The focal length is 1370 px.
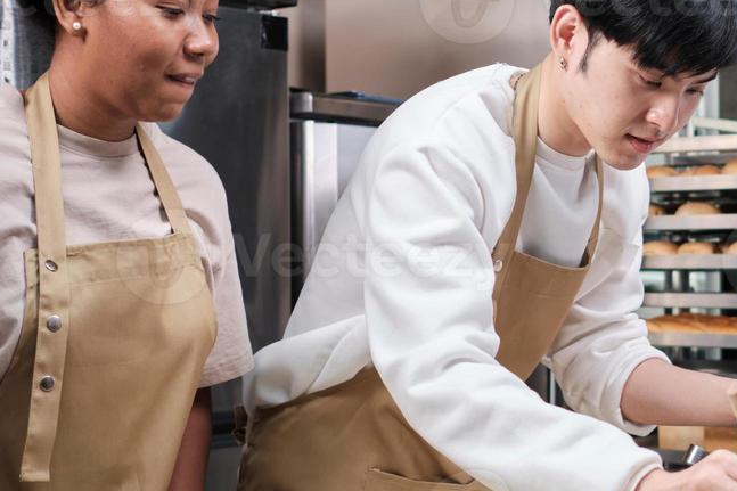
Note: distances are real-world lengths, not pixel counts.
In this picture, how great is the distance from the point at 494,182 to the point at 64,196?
521mm

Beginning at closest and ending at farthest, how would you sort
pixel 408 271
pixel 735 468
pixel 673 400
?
pixel 735 468 < pixel 408 271 < pixel 673 400

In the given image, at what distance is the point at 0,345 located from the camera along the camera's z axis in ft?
5.39

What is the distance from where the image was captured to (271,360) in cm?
187

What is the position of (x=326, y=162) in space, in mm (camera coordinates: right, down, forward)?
(-101, -206, 3471)

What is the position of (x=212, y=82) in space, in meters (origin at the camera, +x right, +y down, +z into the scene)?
(-0.34, -0.36, 3.15)

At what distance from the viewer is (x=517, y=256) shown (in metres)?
1.81

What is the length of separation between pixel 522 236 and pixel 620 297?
300mm

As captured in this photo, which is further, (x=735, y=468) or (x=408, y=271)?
(x=408, y=271)

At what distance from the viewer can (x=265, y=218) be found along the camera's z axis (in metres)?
3.26

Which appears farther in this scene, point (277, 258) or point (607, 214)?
point (277, 258)

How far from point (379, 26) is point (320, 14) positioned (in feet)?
0.98

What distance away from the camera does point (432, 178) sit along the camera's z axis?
163cm

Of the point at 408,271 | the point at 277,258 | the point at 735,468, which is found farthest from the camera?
the point at 277,258

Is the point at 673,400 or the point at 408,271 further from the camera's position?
the point at 673,400

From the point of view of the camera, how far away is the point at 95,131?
5.80ft

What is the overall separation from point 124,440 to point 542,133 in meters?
0.65

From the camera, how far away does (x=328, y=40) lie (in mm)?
4468

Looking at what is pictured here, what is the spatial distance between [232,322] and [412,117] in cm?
37

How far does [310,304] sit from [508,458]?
1.62 feet

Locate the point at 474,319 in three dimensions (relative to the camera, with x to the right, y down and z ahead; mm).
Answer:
(122, 85, 1572)

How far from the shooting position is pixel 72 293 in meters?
1.67

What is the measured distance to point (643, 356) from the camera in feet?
6.63
